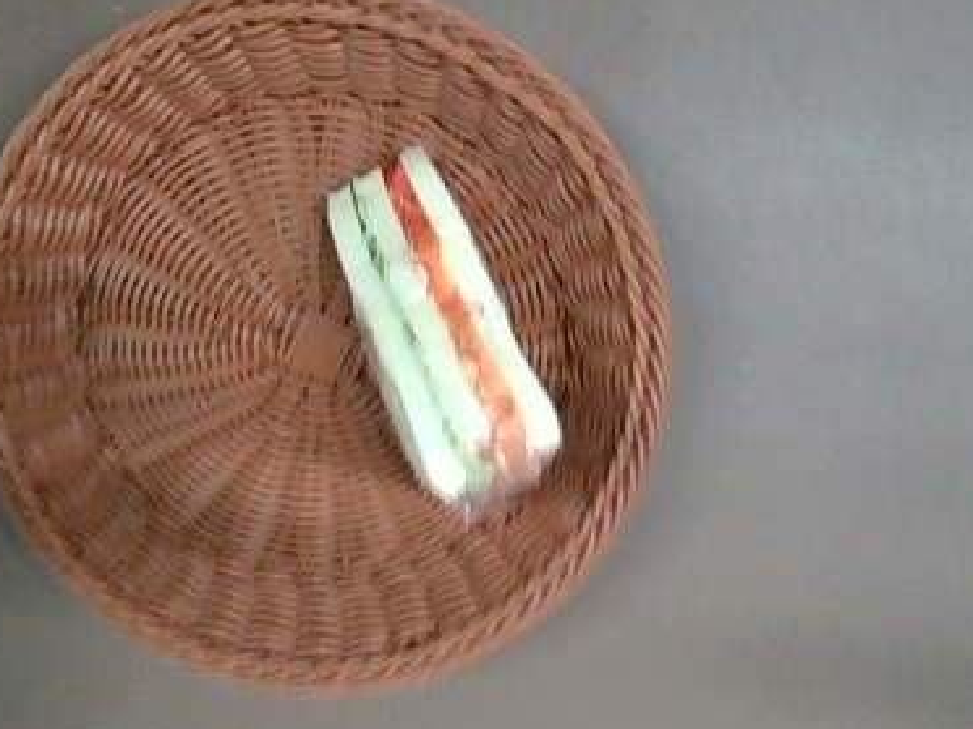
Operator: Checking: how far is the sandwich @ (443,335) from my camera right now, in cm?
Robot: 37.2 cm
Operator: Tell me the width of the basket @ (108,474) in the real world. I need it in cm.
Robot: 28.8 cm
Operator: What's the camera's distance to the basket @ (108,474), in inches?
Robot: 18.3 in
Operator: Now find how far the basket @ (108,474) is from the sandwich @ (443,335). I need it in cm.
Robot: 18.5 cm
